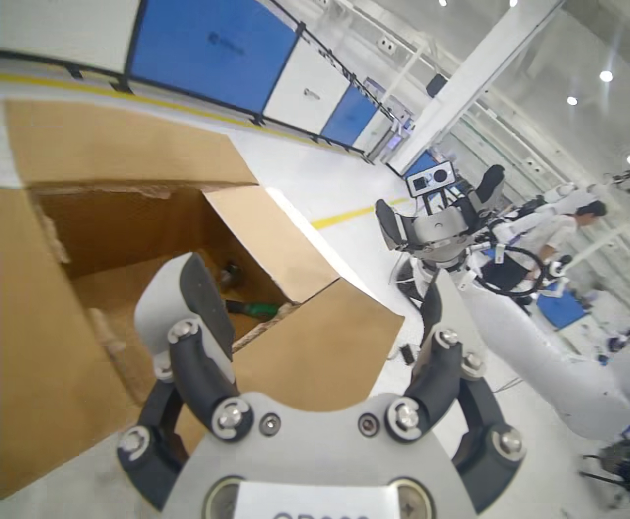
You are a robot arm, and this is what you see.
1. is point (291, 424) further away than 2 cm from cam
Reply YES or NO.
YES.
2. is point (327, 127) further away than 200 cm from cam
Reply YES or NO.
YES.
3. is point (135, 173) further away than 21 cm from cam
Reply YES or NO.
YES.
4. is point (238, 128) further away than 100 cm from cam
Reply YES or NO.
YES.
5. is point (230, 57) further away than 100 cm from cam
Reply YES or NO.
YES.
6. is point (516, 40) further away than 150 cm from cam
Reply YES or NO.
YES.
